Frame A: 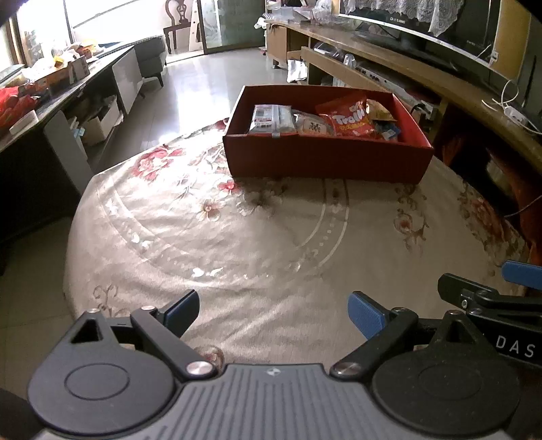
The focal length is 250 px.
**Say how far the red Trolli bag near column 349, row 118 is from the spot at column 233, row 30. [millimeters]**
2674

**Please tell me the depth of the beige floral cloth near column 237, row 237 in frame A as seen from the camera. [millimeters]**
285

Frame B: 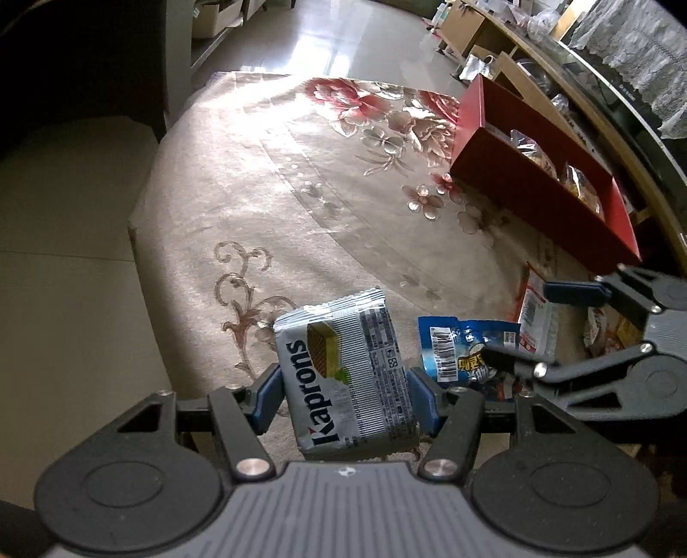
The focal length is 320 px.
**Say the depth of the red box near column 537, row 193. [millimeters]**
278

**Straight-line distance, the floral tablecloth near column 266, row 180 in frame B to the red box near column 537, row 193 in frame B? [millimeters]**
265

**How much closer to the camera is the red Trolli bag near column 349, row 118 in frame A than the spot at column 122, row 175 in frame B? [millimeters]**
142

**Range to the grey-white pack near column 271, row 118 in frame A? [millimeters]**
311

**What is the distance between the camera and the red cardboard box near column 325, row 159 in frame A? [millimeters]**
309

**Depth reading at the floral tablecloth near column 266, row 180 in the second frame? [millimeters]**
233

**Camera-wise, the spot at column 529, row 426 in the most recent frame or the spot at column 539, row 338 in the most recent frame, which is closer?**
spot at column 529, row 426 in the most recent frame

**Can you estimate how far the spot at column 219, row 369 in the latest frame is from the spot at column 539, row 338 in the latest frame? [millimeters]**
261

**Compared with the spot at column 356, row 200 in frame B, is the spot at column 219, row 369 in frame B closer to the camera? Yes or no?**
yes

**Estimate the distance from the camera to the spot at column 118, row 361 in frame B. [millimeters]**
369

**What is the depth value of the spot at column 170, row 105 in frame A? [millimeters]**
1203

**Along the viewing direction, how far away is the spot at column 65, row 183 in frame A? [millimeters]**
459

